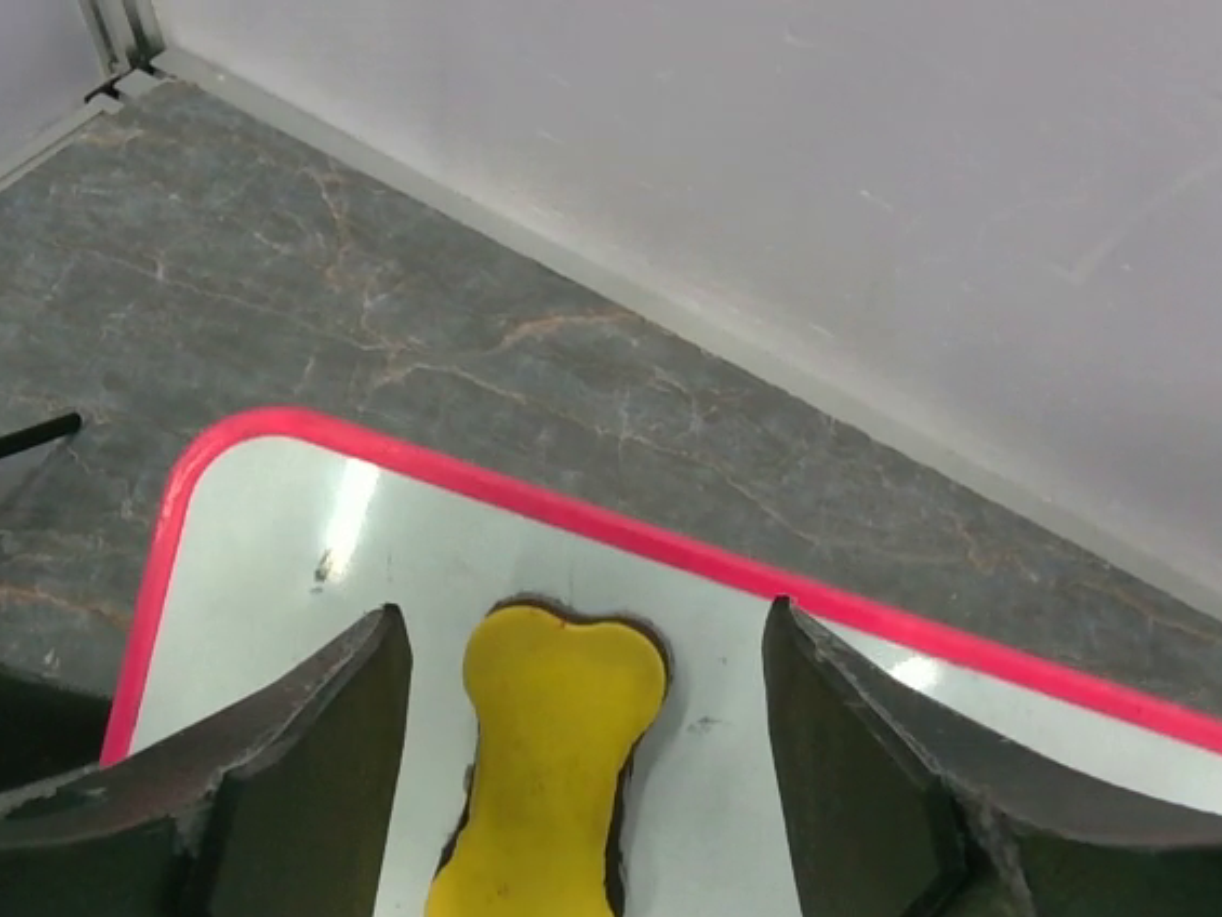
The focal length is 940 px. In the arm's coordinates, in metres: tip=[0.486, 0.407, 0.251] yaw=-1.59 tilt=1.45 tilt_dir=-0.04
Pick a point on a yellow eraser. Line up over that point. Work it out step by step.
Yellow eraser: at (546, 783)
Where the gripper would land: (572, 683)
Gap right in the image ≈ -0.003 m
Gap up in the image ≈ -0.014 m
Image right, in the arm's axes = (cos(yaw), sin(yaw)) = (cos(-1.59), sin(-1.59)) = (-0.019, -1.000)
Image up, in the arm's axes = (-sin(yaw), cos(yaw)) = (1.000, -0.019)
Move = gap right × image right + gap up × image up = -0.003 × (-0.019, -1.000) + (-0.014) × (1.000, -0.019) = (-0.014, 0.003) m
New position = tip + move = (0.486, 0.407) + (-0.014, 0.003) = (0.472, 0.410) m
Distance to move = √((-0.014)² + 0.003²) = 0.014 m
Lined up before the move (within 0.02 m)? 0.014 < 0.02, so yes
